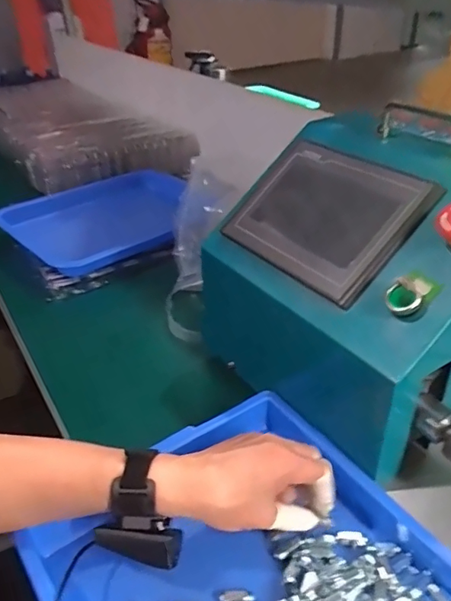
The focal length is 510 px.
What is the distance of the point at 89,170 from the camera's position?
1125 millimetres

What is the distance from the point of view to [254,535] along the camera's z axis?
47.2cm

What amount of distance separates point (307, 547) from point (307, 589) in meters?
0.04

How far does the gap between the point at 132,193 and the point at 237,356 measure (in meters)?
0.58

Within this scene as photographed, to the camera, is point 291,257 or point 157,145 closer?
point 291,257

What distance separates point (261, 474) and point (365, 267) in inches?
8.14

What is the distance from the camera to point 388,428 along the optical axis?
1.478ft

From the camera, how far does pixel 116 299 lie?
2.762 ft

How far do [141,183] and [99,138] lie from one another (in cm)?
25.4

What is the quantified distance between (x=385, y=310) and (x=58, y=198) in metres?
0.79

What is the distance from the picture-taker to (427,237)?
46.0cm

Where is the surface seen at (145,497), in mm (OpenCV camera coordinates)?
(-63, 154, 402)

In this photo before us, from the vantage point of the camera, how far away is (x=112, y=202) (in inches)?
43.06

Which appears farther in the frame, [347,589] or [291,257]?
[291,257]

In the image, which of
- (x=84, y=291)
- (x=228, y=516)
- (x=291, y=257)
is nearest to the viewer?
(x=228, y=516)

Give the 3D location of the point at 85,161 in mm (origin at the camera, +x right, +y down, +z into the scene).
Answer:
(-307, -306, 1128)

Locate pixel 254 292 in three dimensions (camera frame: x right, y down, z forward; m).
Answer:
(0.034, -0.010, 0.585)

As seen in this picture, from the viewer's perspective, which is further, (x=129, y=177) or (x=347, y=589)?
(x=129, y=177)

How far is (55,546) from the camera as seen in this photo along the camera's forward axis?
0.46 metres

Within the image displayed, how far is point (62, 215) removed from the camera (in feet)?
3.38

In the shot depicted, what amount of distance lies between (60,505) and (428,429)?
324 mm

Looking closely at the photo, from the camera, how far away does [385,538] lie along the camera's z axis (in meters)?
0.47

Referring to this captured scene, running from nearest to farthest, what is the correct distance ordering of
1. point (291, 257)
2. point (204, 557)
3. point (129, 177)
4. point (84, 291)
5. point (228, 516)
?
point (228, 516), point (204, 557), point (291, 257), point (84, 291), point (129, 177)
